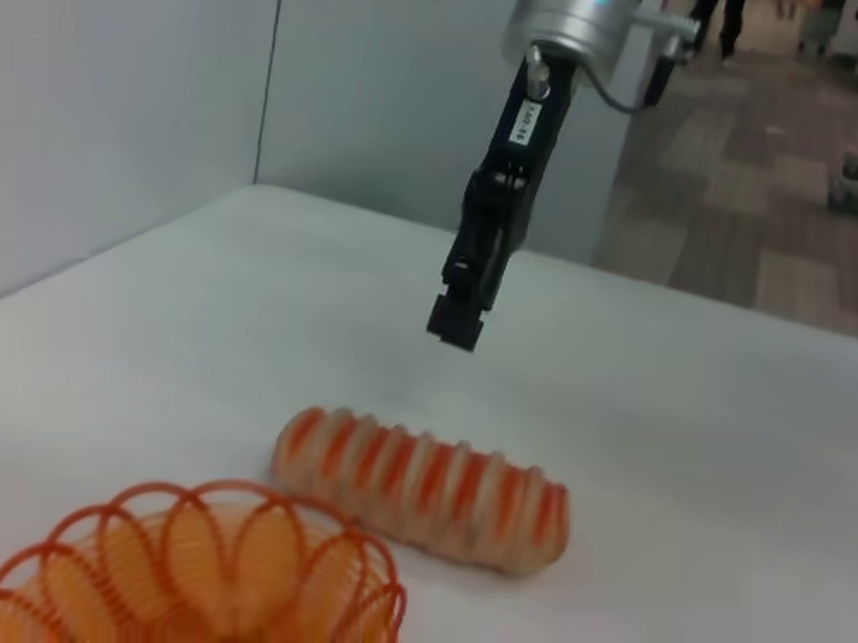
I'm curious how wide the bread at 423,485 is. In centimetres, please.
The width across the bread at 423,485 works out to 5.1 cm.

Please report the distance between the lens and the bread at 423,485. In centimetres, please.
The camera sees the bread at 423,485 at a depth of 47.2 cm.

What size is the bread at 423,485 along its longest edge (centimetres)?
The physical length of the bread at 423,485 comes to roughly 13.7 cm.

